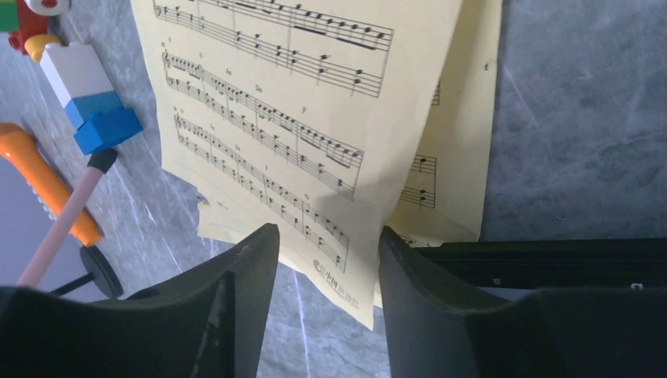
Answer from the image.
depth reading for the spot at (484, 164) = 11.9 cm
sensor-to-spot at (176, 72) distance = 21.1 cm
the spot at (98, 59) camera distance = 27.5 cm
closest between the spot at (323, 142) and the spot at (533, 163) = the spot at (533, 163)
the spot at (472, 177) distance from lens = 12.3 cm
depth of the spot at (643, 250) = 8.5 cm
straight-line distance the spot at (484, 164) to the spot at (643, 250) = 4.9 cm
